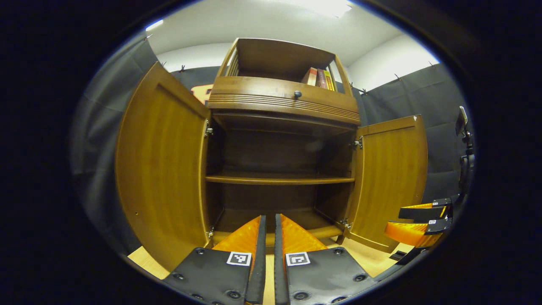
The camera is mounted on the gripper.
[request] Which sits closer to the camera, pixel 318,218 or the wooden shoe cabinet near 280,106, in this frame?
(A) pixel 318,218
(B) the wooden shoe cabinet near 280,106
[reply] B
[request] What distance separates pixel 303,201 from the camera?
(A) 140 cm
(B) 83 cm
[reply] B
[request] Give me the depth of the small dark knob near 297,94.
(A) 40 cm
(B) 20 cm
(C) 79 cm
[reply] A
